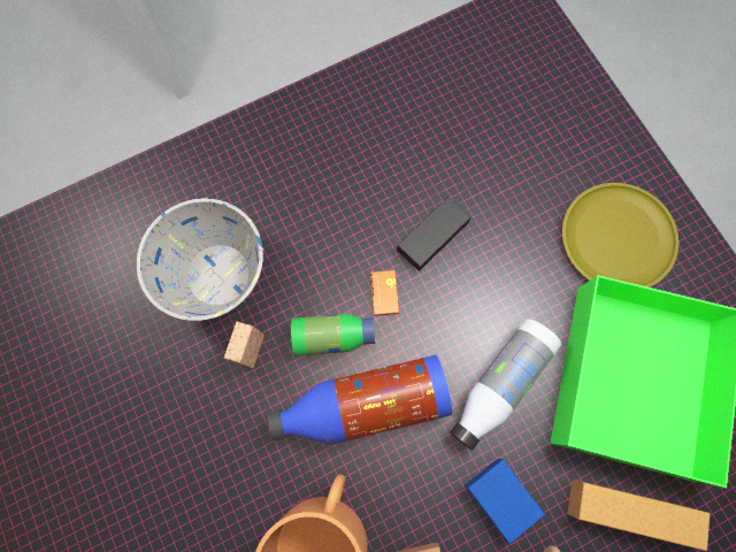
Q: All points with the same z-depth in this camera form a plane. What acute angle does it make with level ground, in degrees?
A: 15
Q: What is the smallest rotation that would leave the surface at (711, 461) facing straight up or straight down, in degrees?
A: 90
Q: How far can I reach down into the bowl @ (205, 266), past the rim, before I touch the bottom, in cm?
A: 7
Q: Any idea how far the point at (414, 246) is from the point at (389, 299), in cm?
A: 7
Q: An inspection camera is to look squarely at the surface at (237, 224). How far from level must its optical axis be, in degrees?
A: 20
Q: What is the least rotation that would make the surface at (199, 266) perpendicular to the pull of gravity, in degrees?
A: 0
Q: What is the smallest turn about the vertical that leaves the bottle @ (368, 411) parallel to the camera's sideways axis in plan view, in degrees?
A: 13
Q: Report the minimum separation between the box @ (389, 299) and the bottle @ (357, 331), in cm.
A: 1
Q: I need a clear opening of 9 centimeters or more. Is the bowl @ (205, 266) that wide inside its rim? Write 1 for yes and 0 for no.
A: 1
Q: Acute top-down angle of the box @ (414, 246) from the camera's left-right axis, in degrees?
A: 45
